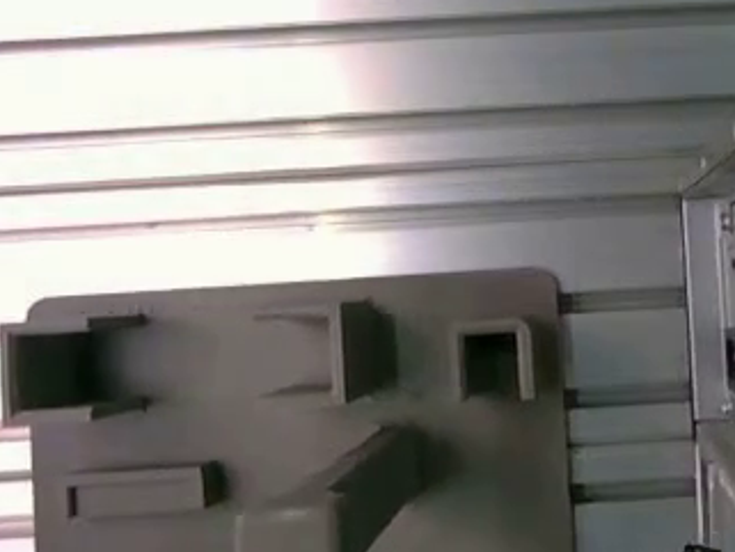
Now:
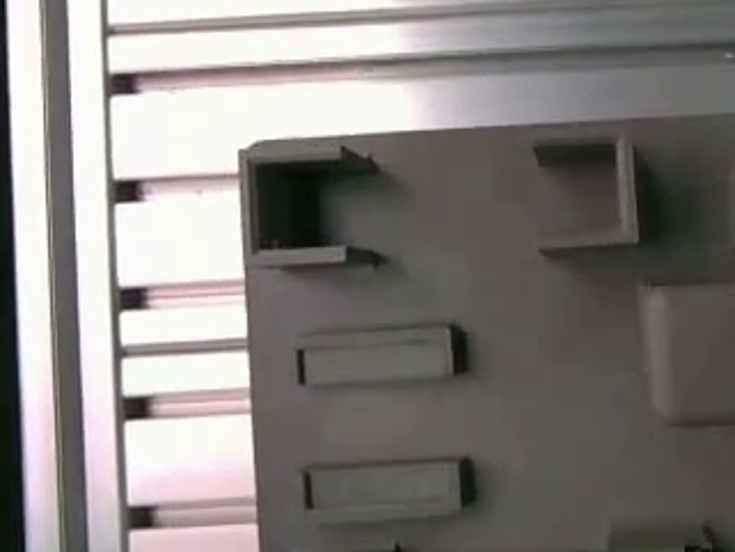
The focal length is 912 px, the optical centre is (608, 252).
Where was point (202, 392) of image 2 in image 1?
[0, 517]
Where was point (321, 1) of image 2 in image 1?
[103, 171]
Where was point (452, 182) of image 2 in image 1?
[212, 335]
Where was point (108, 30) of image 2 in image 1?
out of view
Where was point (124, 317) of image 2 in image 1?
out of view
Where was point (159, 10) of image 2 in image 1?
out of view
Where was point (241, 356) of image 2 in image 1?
[30, 487]
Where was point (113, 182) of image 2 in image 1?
out of view
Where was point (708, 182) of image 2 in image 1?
[439, 334]
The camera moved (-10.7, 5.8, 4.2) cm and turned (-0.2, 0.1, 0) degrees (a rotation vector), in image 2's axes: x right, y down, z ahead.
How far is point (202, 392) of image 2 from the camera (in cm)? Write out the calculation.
Same point in image 1: (0, 517)
Lens distortion: too large to triangulate
Depth by eye ~ 33.1 cm
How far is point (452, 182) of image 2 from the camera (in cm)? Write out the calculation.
Same point in image 1: (212, 335)
Lens distortion: small
Without the rotation = (212, 335) rotated by (0.2, -0.1, 0) degrees = (210, 332)
Parallax in x = 210 - 452 = -242 px
Pixels from centre = 210 - 608 = -398 px
Depth = (focal length * move right - pixels from centre * move ahead) / parallax = (912 * (-10.7) - (-398) * 4.2) / (-242) = (-9758.4 - (-1671.6)) / (-242) = -8086.8 / (-242) = 33.4 cm
